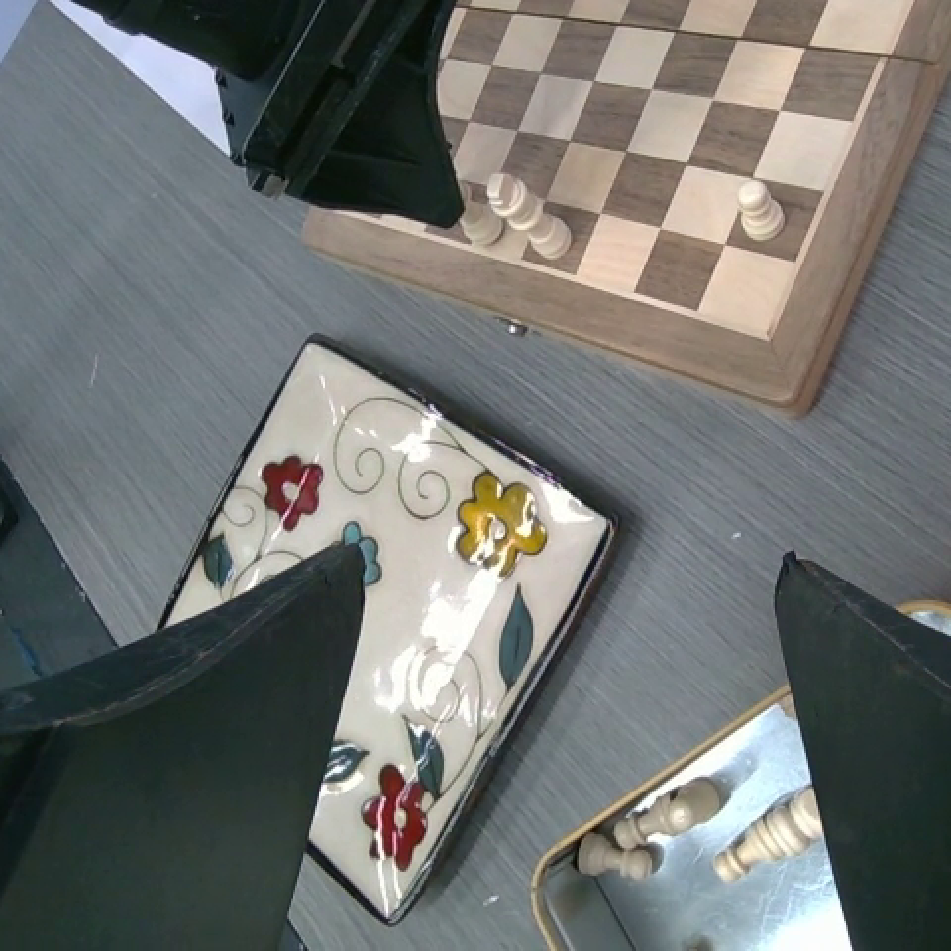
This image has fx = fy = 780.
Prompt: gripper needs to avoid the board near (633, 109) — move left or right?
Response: left

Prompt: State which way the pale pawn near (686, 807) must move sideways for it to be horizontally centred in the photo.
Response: left

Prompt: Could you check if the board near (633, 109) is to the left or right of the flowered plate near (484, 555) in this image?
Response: right

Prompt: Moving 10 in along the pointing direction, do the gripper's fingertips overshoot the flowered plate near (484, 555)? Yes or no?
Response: Yes

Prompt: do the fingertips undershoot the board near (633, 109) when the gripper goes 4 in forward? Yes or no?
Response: Yes

